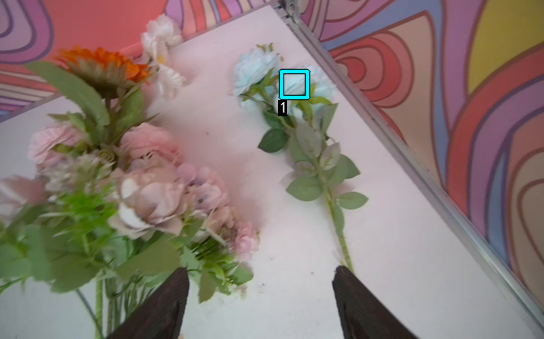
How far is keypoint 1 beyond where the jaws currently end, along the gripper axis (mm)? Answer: 192 mm
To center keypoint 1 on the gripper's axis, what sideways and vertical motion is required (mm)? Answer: right: 37 mm; up: 70 mm
